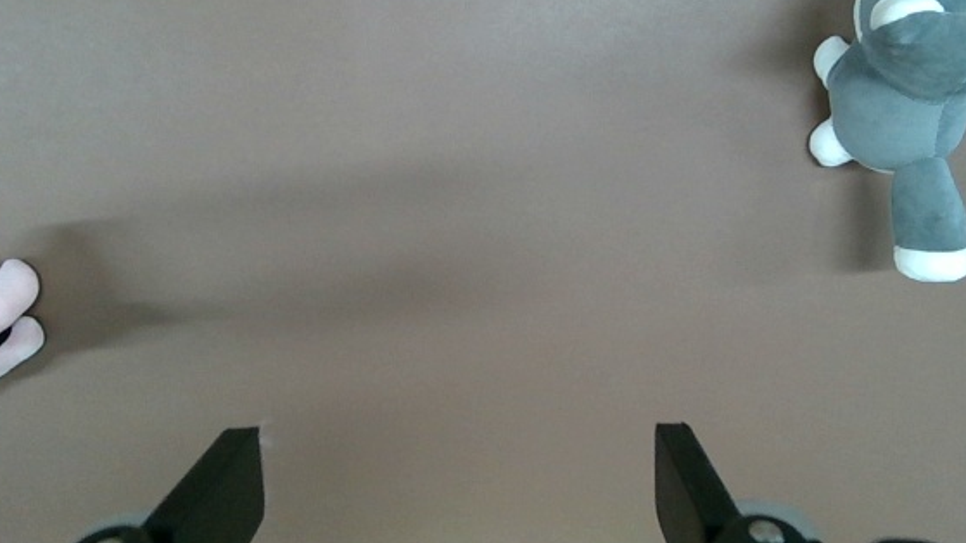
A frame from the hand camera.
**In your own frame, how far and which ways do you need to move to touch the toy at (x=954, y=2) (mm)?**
right 303 mm; up 149 mm; forward 277 mm

